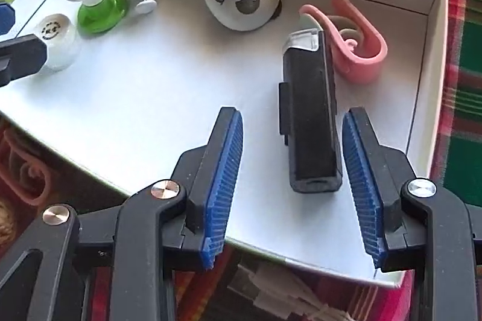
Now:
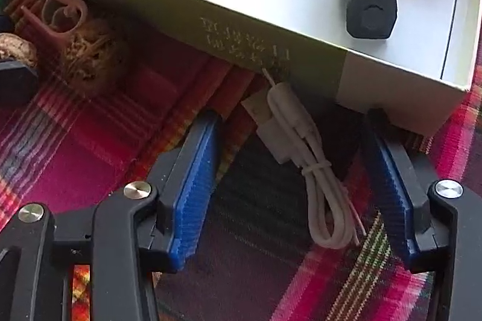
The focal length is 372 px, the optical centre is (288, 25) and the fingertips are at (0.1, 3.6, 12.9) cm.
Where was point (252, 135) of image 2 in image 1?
[219, 289]
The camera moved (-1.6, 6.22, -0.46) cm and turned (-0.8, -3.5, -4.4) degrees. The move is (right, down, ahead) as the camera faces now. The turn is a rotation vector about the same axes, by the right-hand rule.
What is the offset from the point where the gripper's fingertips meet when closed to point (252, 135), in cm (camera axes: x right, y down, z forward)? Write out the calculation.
In image 1: (219, 289)
Lens distortion: too large to triangulate
Depth ≈ 12.6 cm
Right of the camera = (x - centre x) × depth / focal length = (252 - 288) × 12.6 / 372 = -1.2 cm
Down from the camera = (y - centre y) × depth / focal length = (135 - 25) × 12.6 / 372 = 3.7 cm
Offset = (right, down, depth) - fingertips = (-1.2, 3.7, 12.6) - (0.1, 3.6, 12.9) = (-1.3, 0.1, -0.3) cm
Between the fingers? yes
